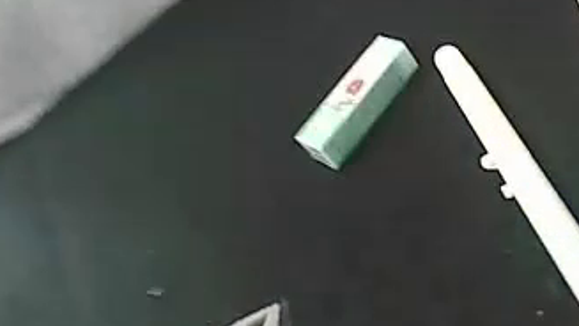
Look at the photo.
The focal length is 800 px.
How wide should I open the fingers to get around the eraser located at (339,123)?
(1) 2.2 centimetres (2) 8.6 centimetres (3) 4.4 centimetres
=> (1) 2.2 centimetres
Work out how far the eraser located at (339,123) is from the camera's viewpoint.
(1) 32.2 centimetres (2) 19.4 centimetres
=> (1) 32.2 centimetres
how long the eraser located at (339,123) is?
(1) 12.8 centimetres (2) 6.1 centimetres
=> (2) 6.1 centimetres
